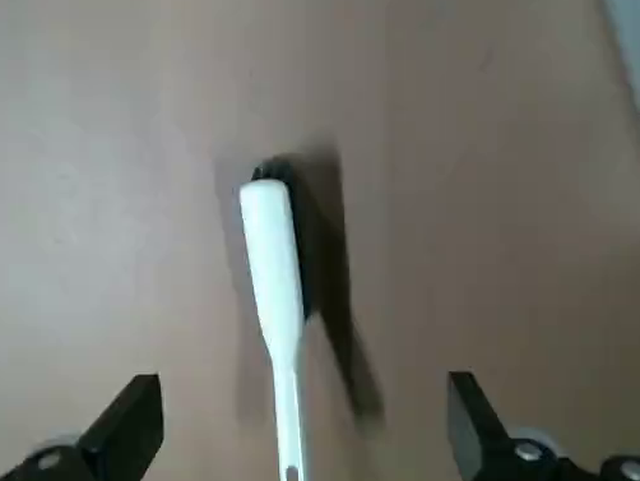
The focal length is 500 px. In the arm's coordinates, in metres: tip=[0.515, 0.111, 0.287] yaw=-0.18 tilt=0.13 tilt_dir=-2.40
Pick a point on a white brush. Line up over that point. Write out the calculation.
White brush: pixel (264, 197)
Going straight down, the gripper lands at: (353, 195)
Offset right in the picture ≈ -0.065 m
Offset up in the picture ≈ 0.011 m
Picture right, in the arm's axes = (cos(yaw), sin(yaw)) = (cos(-0.18), sin(-0.18)) = (0.984, -0.179)
Picture up, in the arm's axes = (-sin(yaw), cos(yaw)) = (0.179, 0.984)
Move = offset right × picture right + offset up × picture up = -0.065 × (0.984, -0.179) + 0.011 × (0.179, 0.984) = (-0.062, 0.022) m
New position = tip + move = (0.515, 0.111) + (-0.062, 0.022) = (0.453, 0.133) m
Distance to move = √((-0.062)² + 0.022²) = 0.066 m
Already lined up (within 0.02 m)? 0.066 ≥ 0.02, so no
